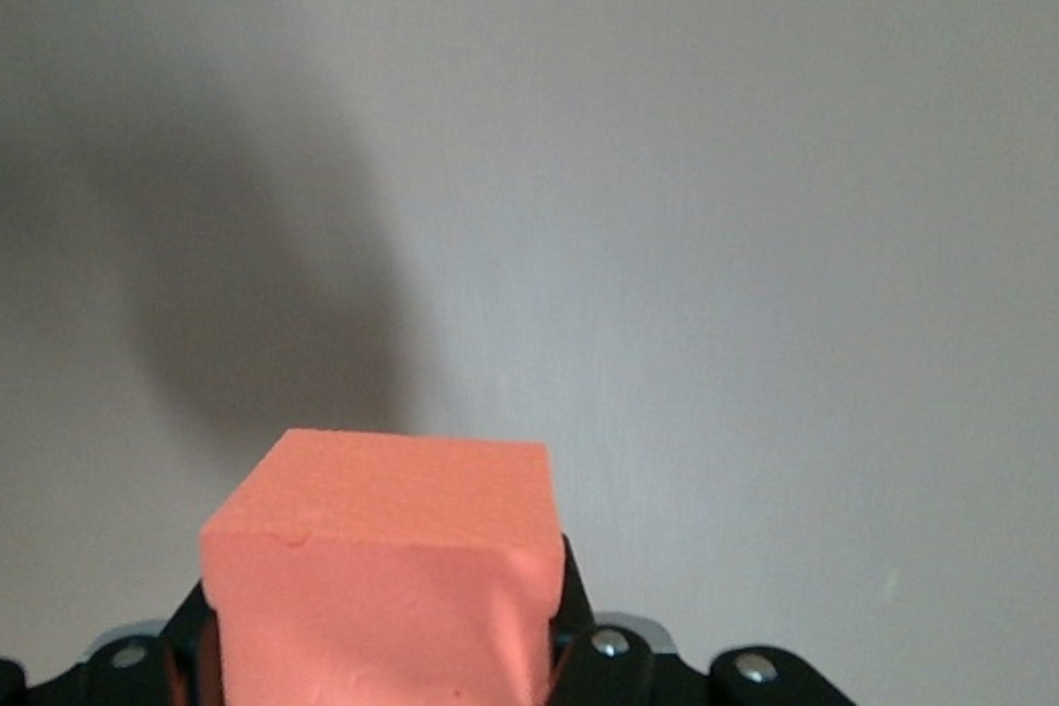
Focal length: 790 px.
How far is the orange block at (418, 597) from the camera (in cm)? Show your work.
Actual size ≈ 5.6 cm
Opposite edges: (207, 597), (557, 597)
Apparent size = 557 - 207 = 350 px
Depth = focal length · actual size / apparent size = 790 · 5.6 / 350 = 12.6 cm
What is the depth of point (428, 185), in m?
0.263
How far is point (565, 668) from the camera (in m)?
0.109
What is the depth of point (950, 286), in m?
0.282
